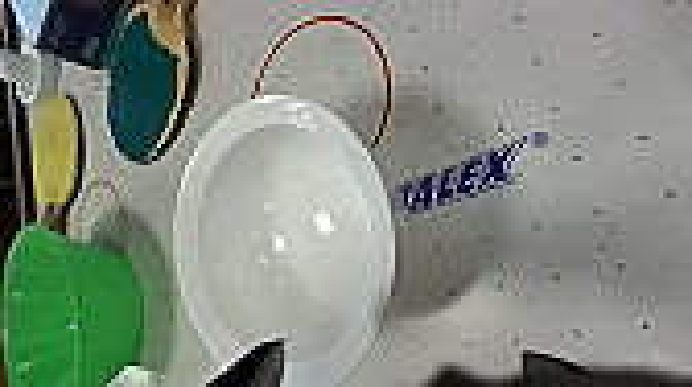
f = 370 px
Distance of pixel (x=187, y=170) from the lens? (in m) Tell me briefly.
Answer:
Its depth is about 0.223 meters.
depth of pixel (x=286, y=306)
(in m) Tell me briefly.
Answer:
It's 0.224 meters away.
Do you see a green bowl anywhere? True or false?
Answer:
True
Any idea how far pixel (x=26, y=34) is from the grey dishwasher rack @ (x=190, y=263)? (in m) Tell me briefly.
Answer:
I don't see the grey dishwasher rack anywhere in the frame.
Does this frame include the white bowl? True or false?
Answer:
True
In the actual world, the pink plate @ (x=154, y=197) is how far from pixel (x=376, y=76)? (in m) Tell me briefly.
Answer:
I don't see any pink plate in this image.
